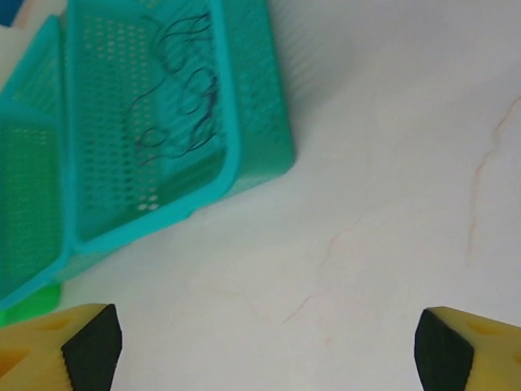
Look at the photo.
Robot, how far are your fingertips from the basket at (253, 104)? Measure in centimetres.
about 23.7 centimetres
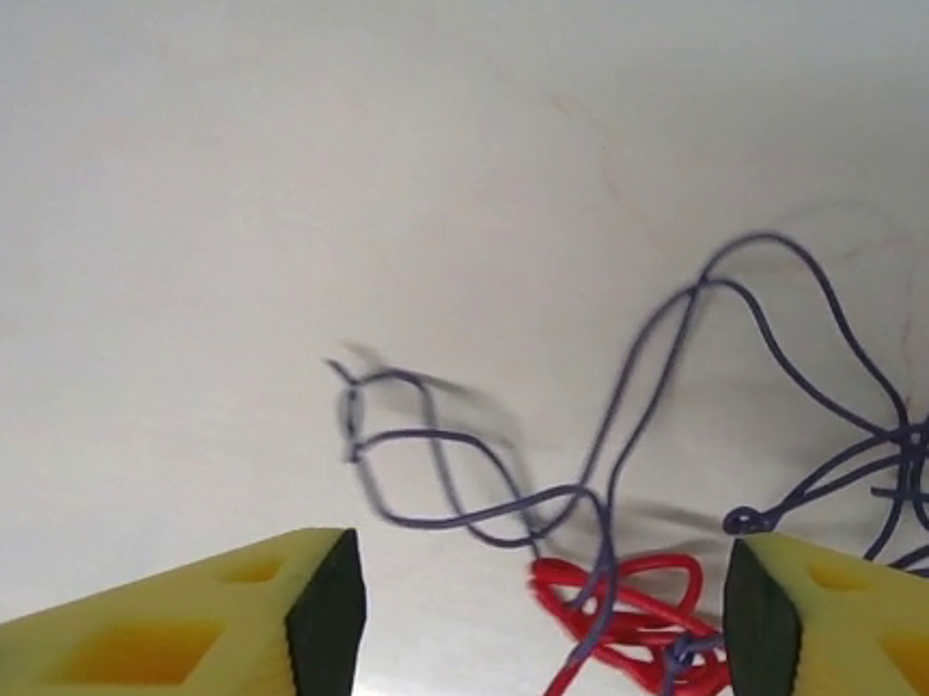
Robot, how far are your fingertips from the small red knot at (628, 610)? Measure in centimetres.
about 9.6 centimetres
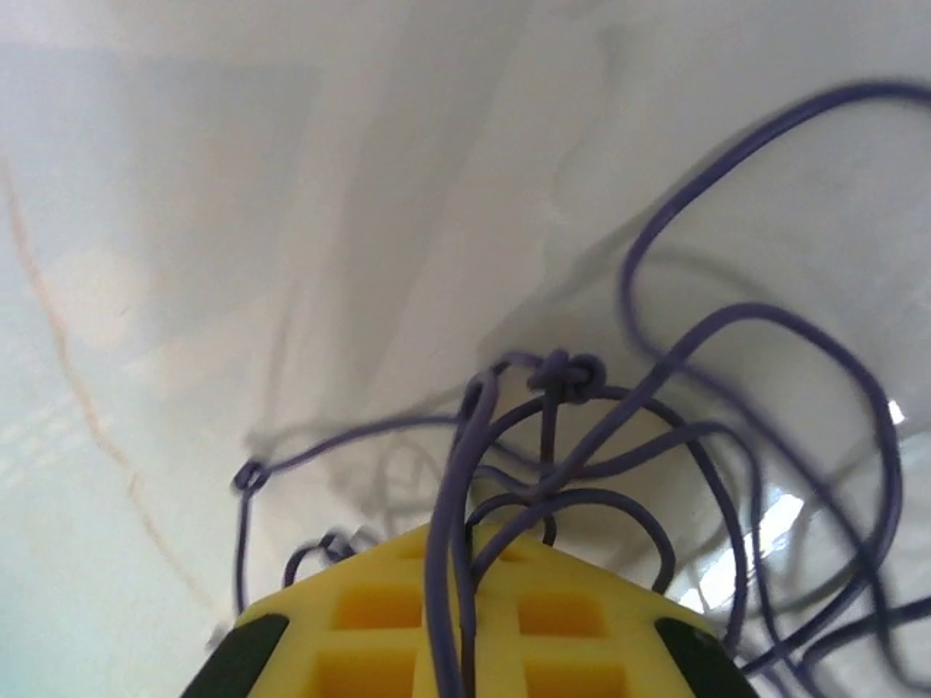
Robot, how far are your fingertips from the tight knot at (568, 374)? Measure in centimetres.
about 3.5 centimetres
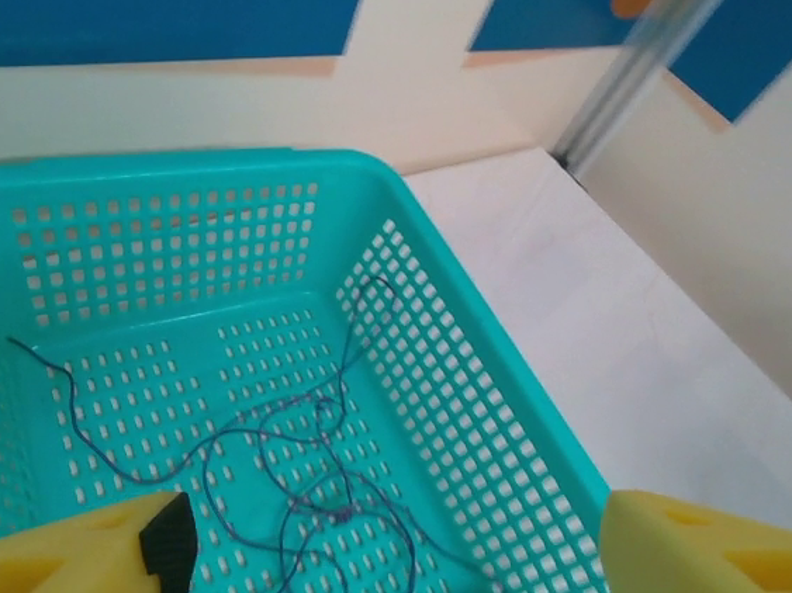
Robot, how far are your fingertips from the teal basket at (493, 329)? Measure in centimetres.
about 21.6 centimetres
